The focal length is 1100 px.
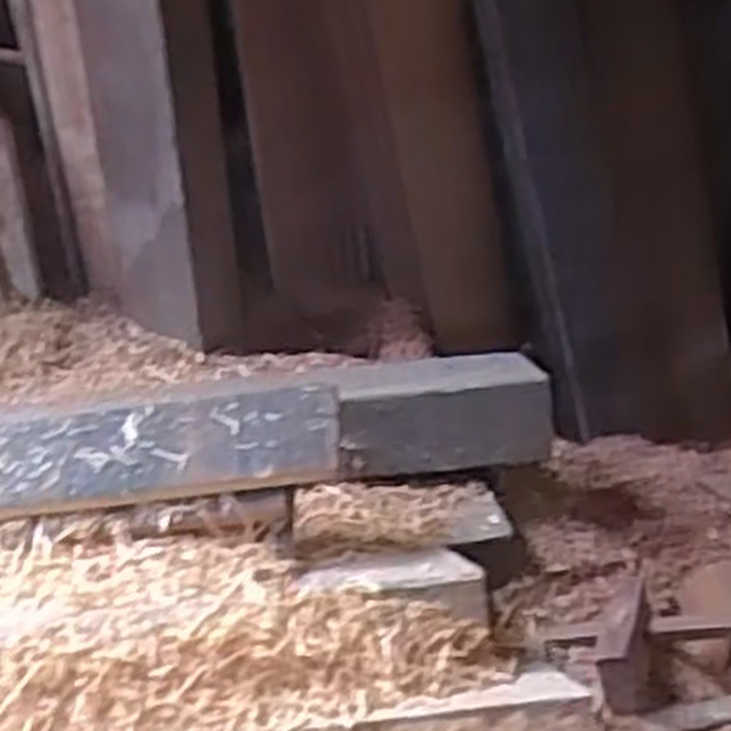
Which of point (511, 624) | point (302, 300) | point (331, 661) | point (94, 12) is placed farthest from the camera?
point (302, 300)

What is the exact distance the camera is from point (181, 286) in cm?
114.2

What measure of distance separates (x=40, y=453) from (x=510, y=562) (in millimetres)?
420

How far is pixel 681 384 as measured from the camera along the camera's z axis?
1498mm

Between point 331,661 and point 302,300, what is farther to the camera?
point 302,300

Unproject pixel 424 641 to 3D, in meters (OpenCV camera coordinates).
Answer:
(0.041, 0.198, 0.787)

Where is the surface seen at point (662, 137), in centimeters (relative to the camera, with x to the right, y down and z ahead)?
(36.0, -27.8, 137.2)

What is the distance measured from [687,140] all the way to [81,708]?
1.03 m

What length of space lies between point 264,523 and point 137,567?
0.338ft

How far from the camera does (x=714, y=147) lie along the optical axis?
1416 millimetres

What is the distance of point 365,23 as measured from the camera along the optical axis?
1.10 m

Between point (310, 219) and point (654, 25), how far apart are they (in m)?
0.47

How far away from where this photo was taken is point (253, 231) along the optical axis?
4.042 ft

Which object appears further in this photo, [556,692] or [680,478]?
[680,478]

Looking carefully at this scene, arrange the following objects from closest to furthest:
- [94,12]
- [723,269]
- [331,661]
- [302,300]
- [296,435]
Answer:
1. [331,661]
2. [296,435]
3. [94,12]
4. [302,300]
5. [723,269]

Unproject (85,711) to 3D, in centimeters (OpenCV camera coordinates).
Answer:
(-18.5, 22.8, 70.7)

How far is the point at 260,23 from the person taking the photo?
42.42 inches

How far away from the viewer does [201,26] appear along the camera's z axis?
107.0cm

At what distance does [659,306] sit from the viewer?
4.802ft

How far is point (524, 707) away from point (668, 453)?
0.56 meters

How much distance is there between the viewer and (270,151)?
1.18 m

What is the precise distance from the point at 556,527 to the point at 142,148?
0.56m

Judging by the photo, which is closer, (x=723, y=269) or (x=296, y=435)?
(x=296, y=435)
